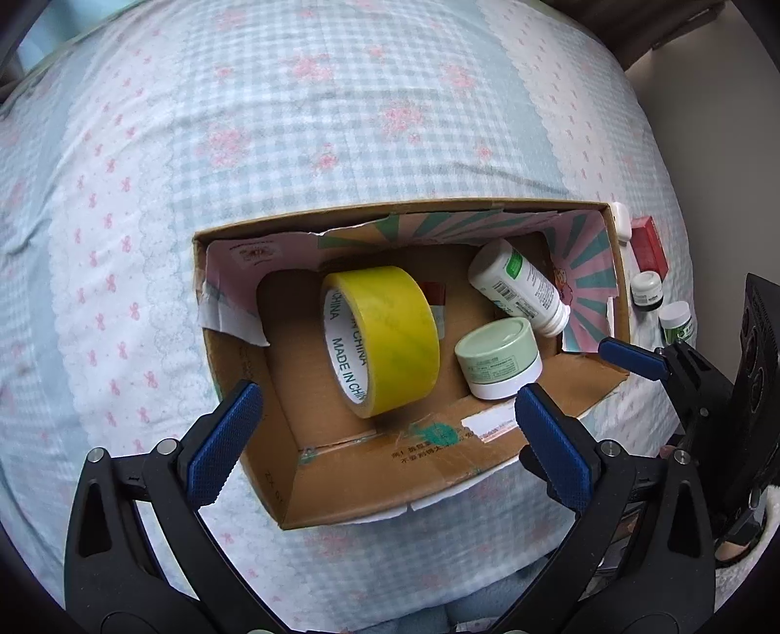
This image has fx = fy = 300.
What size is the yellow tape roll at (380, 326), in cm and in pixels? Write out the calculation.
Physical size ~ 8.5 cm
Edges: (360, 269), (402, 405)
Size in pixels = sqrt((402 - 360)**2 + (405 - 269)**2) = 142 px
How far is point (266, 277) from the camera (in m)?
0.22
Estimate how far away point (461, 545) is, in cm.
26.1
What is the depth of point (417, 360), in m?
0.17
